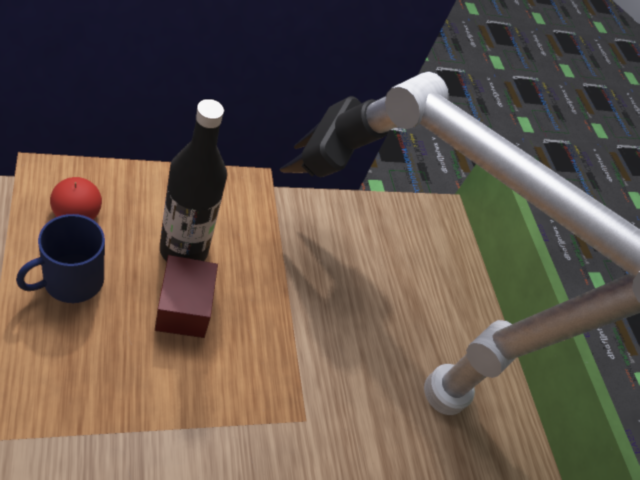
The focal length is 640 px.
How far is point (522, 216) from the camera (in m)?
1.046
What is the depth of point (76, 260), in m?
0.929
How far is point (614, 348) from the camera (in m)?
1.941
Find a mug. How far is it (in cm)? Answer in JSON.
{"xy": [68, 248], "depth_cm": 91.8}
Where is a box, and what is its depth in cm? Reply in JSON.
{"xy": [186, 297], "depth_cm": 87.5}
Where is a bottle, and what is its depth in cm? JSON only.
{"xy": [194, 189], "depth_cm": 82.5}
